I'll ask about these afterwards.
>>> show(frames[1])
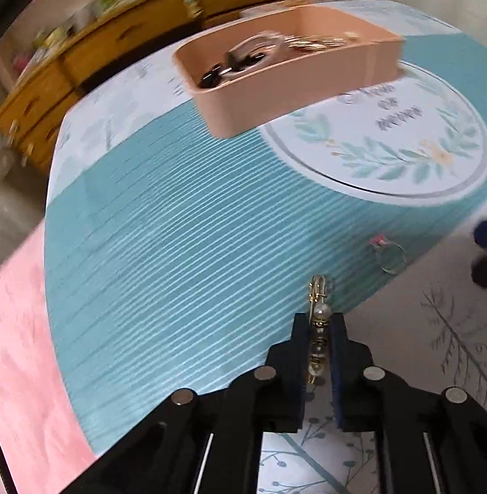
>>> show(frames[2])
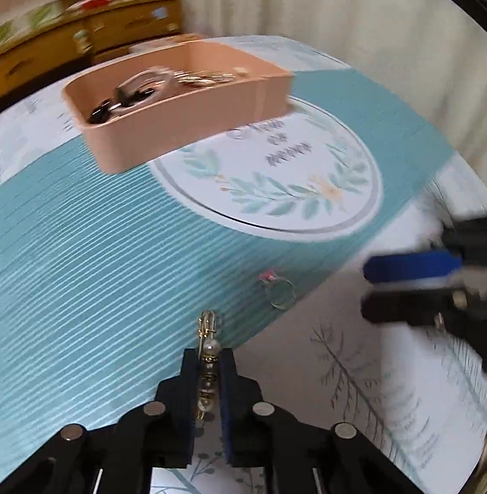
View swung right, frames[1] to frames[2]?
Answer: Yes
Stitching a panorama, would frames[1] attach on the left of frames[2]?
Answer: Yes
